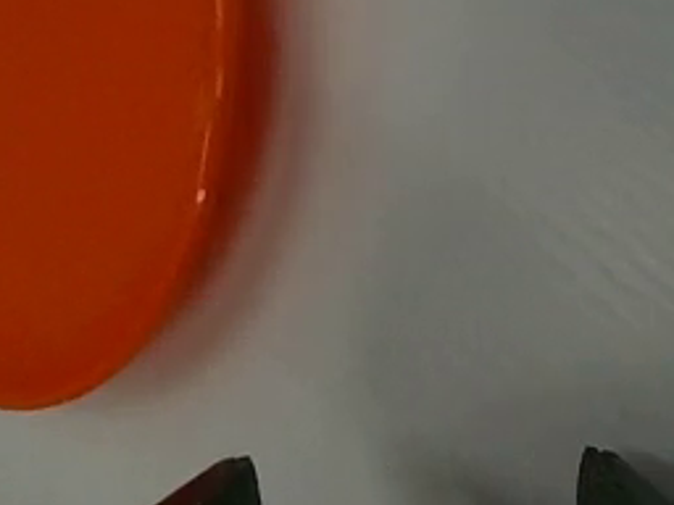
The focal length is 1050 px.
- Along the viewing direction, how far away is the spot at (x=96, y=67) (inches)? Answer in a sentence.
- It's about 8.2 inches away.
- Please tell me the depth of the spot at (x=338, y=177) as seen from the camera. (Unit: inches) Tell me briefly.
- About 6.9 inches.
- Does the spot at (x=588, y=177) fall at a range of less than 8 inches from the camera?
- Yes.
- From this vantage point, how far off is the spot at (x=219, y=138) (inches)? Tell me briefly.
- Approximately 7.1 inches.
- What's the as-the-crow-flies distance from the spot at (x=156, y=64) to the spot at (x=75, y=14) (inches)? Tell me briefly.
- 1.0 inches or so.
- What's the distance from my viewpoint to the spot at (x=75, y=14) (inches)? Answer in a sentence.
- I'd estimate 8.3 inches.
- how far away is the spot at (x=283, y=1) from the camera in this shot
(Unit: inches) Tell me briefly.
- About 7.1 inches from the camera.
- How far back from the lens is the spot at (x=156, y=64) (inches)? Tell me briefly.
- Maybe 7.7 inches.
